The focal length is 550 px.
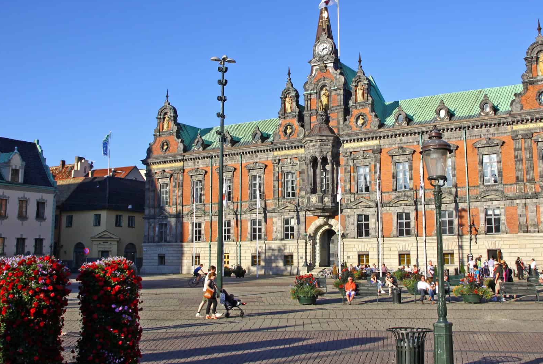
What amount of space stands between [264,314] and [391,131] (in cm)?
2953

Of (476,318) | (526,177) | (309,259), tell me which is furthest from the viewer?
(309,259)

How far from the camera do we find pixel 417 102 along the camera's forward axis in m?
52.0

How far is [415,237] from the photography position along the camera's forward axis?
46649 mm

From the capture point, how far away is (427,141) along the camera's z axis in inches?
492

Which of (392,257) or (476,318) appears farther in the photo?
(392,257)

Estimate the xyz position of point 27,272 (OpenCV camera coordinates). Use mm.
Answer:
(-4609, 1704, 10714)

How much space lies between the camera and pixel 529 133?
43.2 meters

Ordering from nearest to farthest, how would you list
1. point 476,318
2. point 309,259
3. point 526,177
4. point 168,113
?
point 476,318, point 526,177, point 309,259, point 168,113

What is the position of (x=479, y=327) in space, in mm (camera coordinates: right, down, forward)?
(7115, 4951, 18707)

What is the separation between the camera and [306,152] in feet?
166

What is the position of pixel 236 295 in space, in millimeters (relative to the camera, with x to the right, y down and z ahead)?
(-1960, 6401, 31513)

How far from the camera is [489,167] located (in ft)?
147

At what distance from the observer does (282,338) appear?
17.0 metres

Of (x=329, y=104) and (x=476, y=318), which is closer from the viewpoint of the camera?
(x=476, y=318)

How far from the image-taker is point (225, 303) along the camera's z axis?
21.7 m

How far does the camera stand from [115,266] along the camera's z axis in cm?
1159

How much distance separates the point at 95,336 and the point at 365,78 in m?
43.1

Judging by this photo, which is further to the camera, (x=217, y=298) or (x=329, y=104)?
(x=329, y=104)

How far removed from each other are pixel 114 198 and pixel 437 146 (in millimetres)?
60264

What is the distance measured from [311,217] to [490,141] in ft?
56.4

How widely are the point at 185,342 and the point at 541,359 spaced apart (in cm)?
969

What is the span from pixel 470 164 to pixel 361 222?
421 inches
